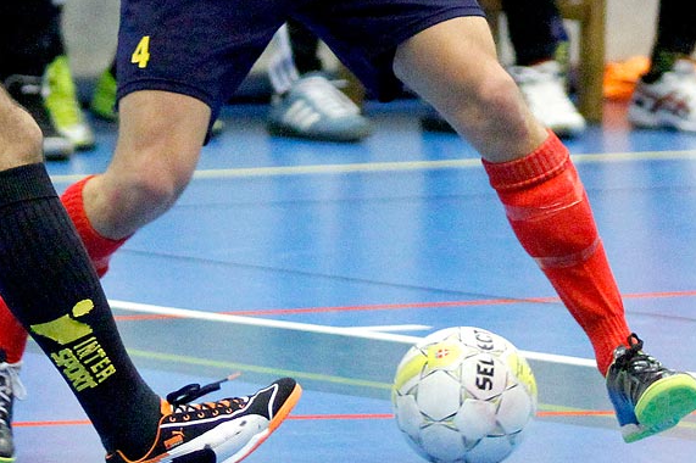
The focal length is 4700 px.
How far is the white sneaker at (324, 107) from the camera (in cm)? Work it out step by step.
Edge pixels: (267, 117), (370, 126)
Actual size across the view ≈ 32.9 cm
Size in the image = sqrt((370 - 267)^2 + (126 - 117)^2) = 103 px
Distance = focal length * actual size / size in the image = 4700 * 32.9 / 103 = 1501.3 cm
